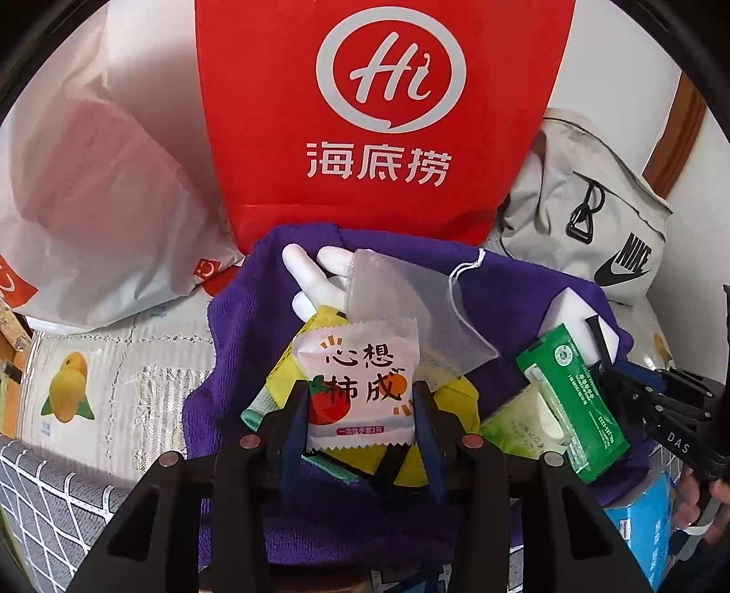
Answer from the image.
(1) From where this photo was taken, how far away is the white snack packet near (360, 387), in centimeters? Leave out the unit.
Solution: 11.3
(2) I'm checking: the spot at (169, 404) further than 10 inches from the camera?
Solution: no
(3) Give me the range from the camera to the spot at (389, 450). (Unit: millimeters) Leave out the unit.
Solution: 124
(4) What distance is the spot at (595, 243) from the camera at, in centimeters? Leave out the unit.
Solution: 19.9
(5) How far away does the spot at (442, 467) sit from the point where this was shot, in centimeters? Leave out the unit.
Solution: 6.8
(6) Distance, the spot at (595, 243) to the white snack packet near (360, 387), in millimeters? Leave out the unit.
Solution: 271
